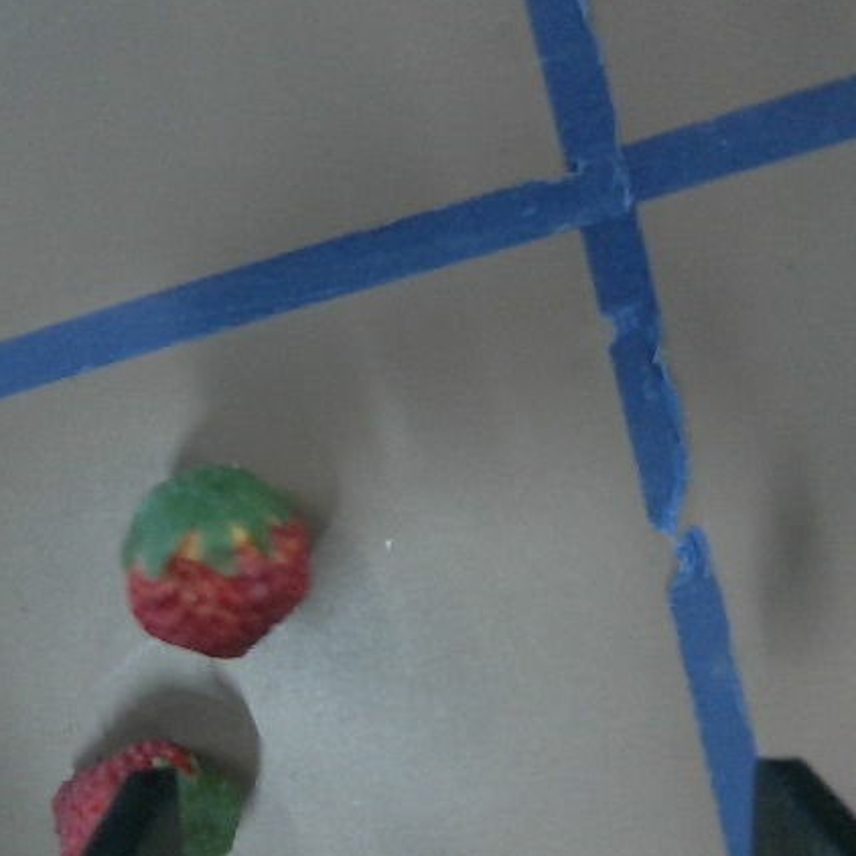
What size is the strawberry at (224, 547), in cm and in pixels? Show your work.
Physical size ≈ 3.3 cm
Edges: (142, 621), (281, 497)
Size in pixels = √((281 - 142)² + (621 - 497)²) = 186 px
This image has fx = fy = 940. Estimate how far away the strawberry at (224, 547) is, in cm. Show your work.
Distance = focal length × physical size / size in pixels = 940 × 3.3 / 186 = 16.7 cm
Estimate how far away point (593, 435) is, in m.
0.170
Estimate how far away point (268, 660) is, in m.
0.184
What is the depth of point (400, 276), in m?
0.166
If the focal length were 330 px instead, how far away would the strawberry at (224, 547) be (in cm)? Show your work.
Distance = focal length × physical size / size in pixels = 330 × 3.3 / 186 = 5.9 cm
